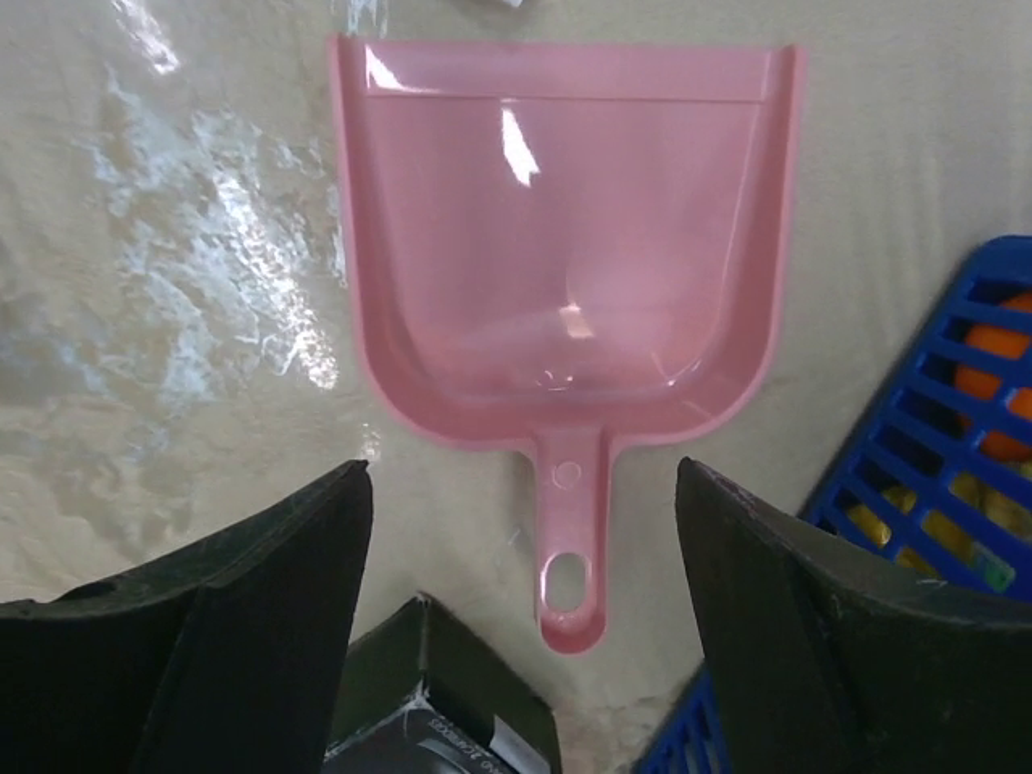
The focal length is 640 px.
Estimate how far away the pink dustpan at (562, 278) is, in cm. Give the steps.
Physical size ≈ 20.3 cm
Edge pixels: (555, 648), (568, 45)
Apparent size = √((568 − 555)² + (648 − 45)²) = 603 px
Depth = focal length × physical size / apparent size = 640 × 20.3 / 603 = 21.5 cm
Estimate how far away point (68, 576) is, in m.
0.249
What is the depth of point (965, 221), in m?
0.232
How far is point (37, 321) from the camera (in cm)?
21.0
